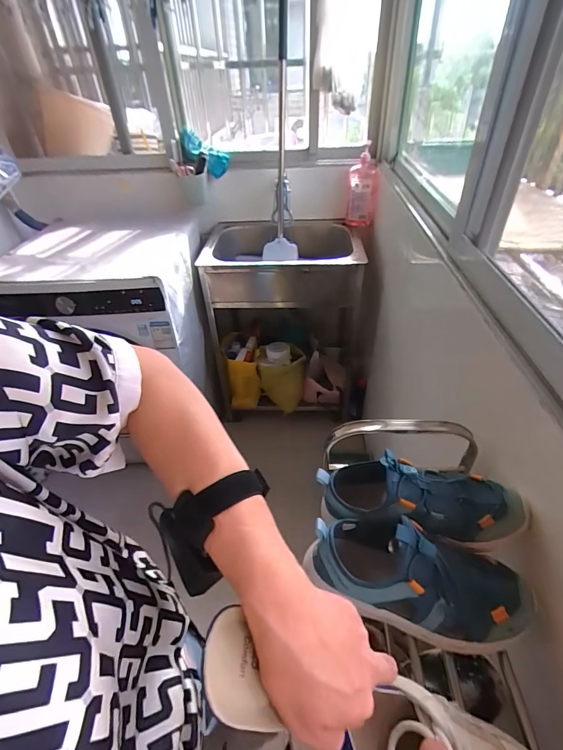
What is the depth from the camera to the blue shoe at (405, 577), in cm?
41.7
